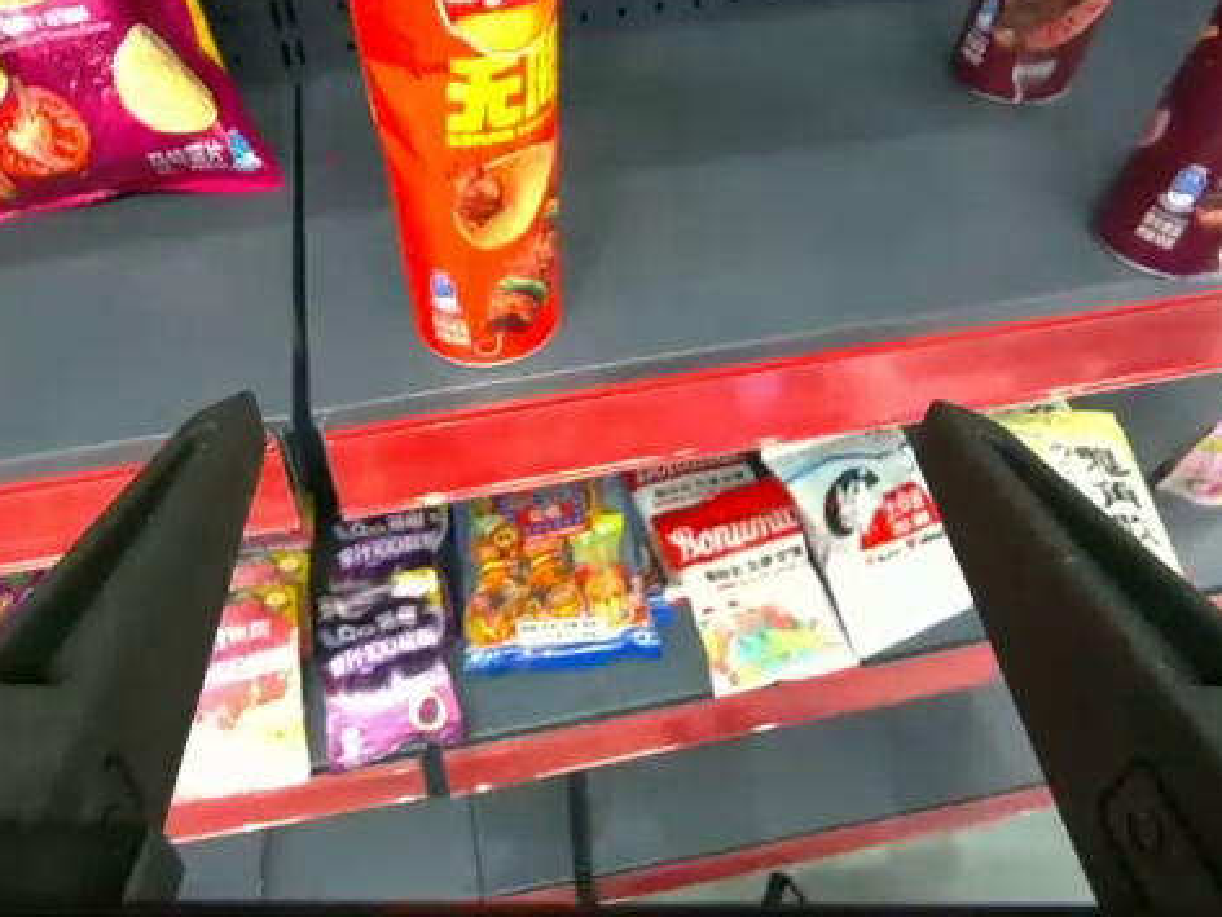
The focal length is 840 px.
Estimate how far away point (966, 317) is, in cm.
35.5
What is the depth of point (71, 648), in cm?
7.9
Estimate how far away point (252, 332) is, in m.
0.383
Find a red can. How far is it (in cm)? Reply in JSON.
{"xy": [477, 164], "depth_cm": 28.8}
